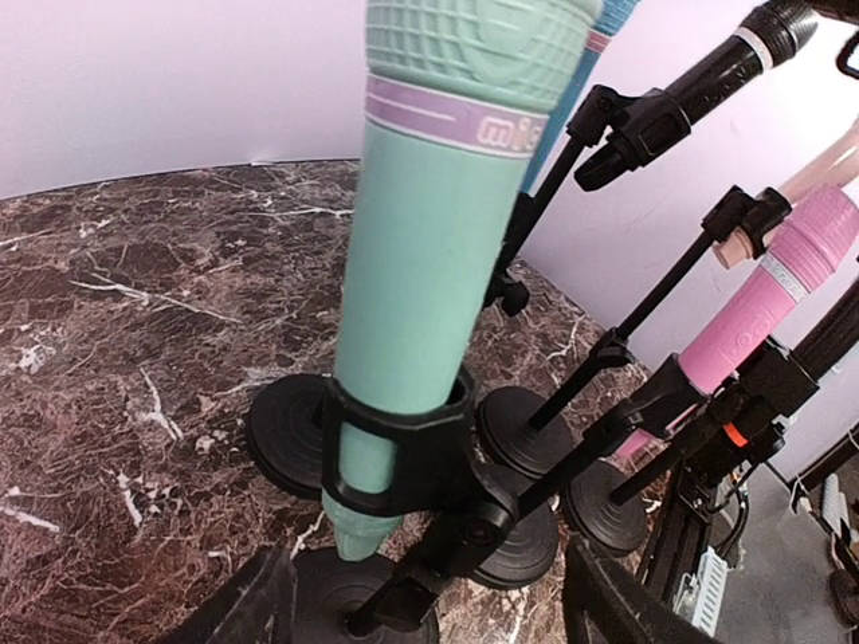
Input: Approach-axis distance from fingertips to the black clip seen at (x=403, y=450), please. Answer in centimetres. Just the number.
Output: 2.9
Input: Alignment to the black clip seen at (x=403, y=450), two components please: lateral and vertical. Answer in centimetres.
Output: left: 0.6; up: 1.1
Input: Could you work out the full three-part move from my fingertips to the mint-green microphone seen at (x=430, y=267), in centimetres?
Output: left: 0.0; up: 6.1; forward: 2.3
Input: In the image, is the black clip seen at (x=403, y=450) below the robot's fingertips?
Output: no
